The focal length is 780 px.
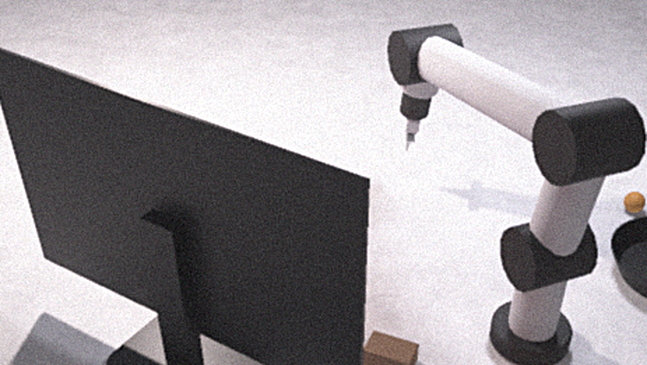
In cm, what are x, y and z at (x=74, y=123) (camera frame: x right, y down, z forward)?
(-32.7, -7.6, 107.4)

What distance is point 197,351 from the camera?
1164mm

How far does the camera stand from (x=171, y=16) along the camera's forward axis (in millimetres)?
2347

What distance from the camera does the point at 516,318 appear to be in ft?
3.898

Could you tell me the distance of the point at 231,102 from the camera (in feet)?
6.266

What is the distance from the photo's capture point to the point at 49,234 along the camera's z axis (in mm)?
1258

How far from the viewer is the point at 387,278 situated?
1.369 m

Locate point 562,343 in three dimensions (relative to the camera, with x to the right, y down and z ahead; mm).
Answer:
(373, 251, 1183)

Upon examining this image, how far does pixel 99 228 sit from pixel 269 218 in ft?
1.122

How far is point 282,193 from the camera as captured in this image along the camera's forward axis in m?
0.911

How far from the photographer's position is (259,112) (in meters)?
1.870

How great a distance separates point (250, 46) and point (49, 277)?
99.4 cm
